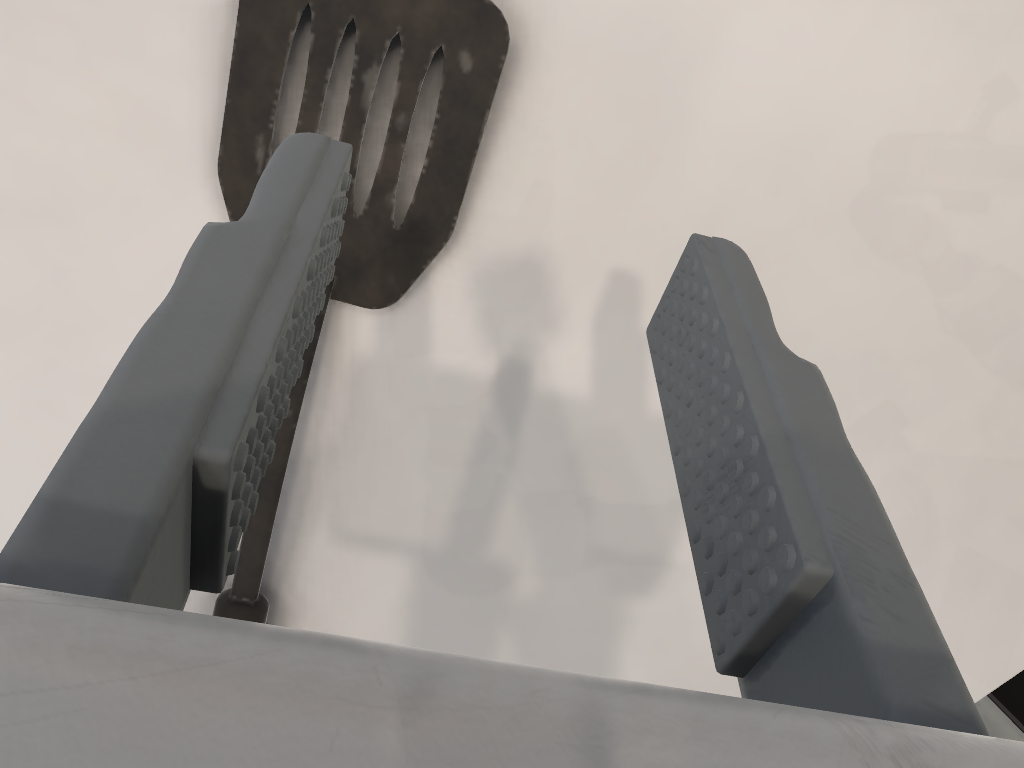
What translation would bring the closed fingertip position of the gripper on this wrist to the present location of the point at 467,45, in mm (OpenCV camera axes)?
(-13, -69, 89)

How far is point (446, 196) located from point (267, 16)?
71 mm

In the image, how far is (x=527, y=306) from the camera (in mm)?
266

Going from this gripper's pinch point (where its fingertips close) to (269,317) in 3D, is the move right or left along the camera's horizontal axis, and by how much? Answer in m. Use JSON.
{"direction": "left", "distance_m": 0.027}

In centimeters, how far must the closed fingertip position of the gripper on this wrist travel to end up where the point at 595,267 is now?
12.4

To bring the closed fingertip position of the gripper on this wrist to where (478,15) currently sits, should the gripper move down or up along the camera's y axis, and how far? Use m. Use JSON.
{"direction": "up", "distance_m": 0.077}

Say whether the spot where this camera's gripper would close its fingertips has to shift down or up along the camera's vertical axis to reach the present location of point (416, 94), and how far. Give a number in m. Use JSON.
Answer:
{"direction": "up", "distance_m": 0.057}

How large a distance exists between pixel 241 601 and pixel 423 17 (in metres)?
0.196

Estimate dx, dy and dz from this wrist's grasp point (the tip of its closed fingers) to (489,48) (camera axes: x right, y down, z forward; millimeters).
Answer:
(-7, -69, 89)

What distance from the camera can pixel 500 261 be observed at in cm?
26.1

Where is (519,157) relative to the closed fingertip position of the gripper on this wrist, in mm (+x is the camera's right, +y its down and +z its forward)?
(2, -42, 109)

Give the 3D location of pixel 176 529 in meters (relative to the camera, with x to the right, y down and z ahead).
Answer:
(-0.030, 0.013, 0.071)

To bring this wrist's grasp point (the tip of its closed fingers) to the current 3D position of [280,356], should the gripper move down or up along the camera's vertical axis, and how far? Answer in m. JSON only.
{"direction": "down", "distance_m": 0.026}

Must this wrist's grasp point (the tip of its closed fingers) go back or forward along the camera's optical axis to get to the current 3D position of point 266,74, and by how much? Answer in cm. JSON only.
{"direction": "forward", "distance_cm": 8.9}

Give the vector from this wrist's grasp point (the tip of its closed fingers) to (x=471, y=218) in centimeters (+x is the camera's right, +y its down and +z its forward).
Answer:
(-1.3, -2.4, 11.3)

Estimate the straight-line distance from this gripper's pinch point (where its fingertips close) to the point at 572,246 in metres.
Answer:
0.121

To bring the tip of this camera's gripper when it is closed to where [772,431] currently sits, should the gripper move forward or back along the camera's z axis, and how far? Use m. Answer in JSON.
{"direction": "back", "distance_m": 0.046}

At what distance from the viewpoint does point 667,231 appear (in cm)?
26.2

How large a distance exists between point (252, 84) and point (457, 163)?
0.064 meters

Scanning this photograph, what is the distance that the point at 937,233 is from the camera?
26.9 cm
